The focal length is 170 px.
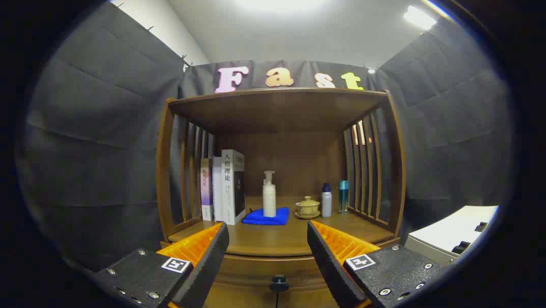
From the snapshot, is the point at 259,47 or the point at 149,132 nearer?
the point at 149,132

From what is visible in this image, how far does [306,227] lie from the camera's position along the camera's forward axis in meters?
0.438

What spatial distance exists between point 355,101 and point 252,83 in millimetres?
1123

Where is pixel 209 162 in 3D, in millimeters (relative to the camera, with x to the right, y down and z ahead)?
(-202, 32, 504)

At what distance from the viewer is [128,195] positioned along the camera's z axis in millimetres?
637

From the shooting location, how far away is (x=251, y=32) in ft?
5.350

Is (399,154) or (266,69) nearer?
(399,154)

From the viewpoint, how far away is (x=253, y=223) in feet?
1.545

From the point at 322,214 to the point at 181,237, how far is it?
16.89 inches

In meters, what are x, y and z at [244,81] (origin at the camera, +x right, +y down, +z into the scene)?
(-0.236, -0.707, 1.284)

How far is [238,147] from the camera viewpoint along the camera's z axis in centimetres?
66.3

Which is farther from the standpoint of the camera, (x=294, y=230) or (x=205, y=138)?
(x=205, y=138)

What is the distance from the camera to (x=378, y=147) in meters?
0.389

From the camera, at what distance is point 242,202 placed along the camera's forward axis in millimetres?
566

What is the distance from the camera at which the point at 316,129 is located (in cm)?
62.9

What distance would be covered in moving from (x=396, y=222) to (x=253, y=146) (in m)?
0.572

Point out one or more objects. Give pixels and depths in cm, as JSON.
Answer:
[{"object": "pump bottle", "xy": [269, 195], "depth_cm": 52.3}, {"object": "cabinet", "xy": [281, 167], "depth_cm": 64.5}, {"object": "white bottle", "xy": [326, 200], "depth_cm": 50.2}]

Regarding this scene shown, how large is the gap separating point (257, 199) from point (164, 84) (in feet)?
4.063
